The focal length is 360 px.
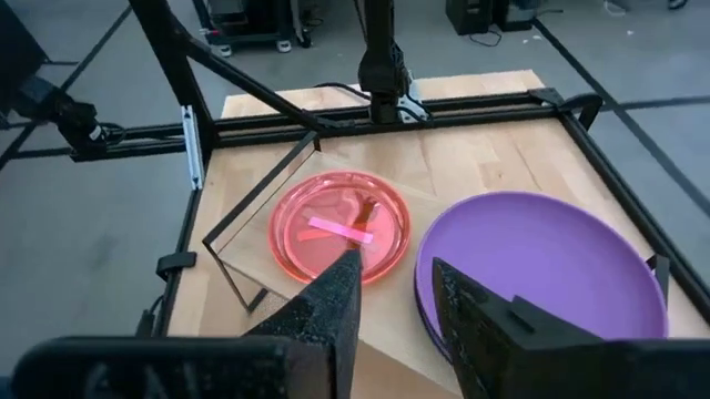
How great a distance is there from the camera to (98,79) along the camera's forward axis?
2528 mm

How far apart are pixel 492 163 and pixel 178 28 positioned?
22.53 inches

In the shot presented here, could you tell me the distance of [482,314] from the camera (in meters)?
0.069

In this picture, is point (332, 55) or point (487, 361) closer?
point (487, 361)

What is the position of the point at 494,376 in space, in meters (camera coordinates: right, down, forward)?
(0.025, 0.032, 0.066)

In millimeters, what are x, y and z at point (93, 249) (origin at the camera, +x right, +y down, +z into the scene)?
(-1170, 217, 1589)

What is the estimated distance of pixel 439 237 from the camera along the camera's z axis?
1.165 ft

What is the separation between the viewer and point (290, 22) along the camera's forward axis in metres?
2.567

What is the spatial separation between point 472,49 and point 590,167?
2.140m

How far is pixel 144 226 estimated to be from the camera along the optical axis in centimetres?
166.0

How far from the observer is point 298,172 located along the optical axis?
0.460 metres

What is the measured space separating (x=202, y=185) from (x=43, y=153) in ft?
6.798

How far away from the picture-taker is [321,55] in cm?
250.9

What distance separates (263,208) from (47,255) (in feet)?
5.688

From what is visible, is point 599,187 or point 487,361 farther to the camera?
point 599,187

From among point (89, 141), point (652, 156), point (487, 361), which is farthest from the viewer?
point (652, 156)

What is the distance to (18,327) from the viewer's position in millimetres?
1371
